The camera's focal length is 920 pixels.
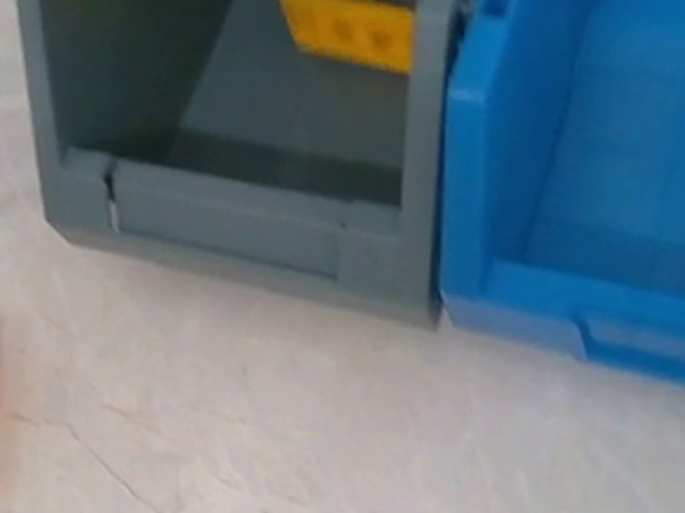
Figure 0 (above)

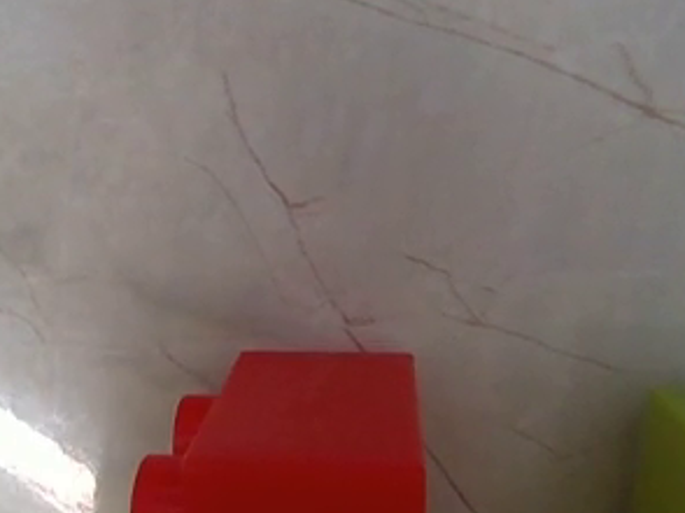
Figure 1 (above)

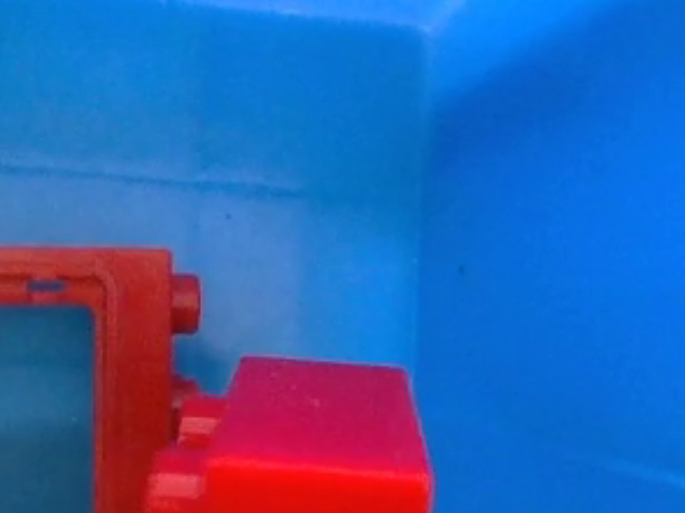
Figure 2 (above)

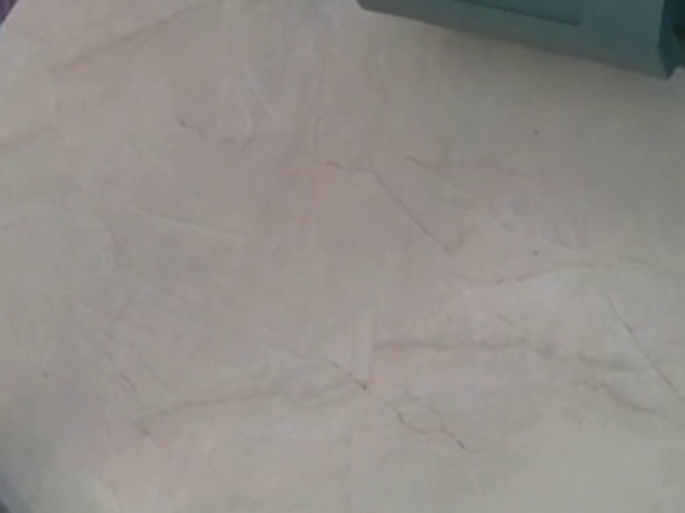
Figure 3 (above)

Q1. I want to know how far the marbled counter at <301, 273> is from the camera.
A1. 42.6 cm from the camera.

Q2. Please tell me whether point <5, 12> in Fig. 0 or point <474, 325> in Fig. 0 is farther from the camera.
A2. The more distant is point <5, 12> in Fig. 0.

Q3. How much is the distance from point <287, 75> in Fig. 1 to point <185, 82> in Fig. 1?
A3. My estimate is 1.1 cm.

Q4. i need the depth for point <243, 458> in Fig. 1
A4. 7.4 cm or so.

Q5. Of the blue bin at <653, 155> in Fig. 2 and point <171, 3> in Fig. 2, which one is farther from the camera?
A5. Point <171, 3> in Fig. 2 sits farther back.

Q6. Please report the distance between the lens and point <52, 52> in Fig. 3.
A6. That's 59.9 cm.

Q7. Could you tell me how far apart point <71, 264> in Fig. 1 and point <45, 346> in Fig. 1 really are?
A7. The distance is about 1.0 cm.

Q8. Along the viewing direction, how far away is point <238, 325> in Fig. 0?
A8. Its depth is about 35.7 cm.

